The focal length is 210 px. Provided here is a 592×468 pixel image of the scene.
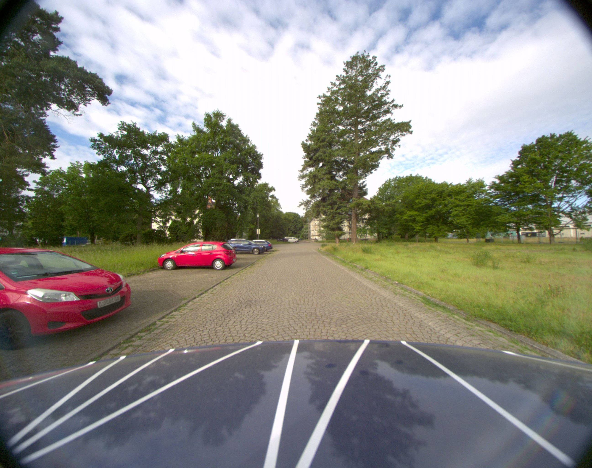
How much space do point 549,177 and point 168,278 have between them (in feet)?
105

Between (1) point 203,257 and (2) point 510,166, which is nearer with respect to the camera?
(1) point 203,257

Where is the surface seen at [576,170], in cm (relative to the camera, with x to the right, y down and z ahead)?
(2504, -589, 1862)

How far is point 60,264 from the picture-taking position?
172 inches

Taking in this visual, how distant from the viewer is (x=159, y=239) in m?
38.4

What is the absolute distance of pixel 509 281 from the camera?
22.0 feet

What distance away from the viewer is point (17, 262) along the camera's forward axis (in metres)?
3.86

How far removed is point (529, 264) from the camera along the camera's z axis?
10528 millimetres

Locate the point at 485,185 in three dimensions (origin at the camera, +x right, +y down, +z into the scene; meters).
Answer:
(27.36, -7.32, 30.16)

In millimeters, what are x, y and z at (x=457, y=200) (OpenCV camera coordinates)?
(24167, -5372, 31291)

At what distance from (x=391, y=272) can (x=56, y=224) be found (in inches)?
2158

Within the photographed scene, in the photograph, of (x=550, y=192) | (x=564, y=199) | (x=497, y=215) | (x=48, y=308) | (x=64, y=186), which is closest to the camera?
(x=48, y=308)

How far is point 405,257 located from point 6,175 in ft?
97.9

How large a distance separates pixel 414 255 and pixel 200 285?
47.9 feet

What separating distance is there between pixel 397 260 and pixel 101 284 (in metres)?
14.0

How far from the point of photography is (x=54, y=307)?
3.31 meters

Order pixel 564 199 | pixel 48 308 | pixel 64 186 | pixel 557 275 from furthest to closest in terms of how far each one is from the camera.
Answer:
pixel 64 186 → pixel 564 199 → pixel 557 275 → pixel 48 308

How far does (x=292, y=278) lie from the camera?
837 centimetres

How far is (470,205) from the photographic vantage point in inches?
1256

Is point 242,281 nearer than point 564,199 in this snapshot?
Yes

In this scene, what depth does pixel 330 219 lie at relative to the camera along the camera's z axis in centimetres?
3236

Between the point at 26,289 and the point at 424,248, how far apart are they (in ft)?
74.6

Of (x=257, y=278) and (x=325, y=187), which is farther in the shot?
(x=325, y=187)
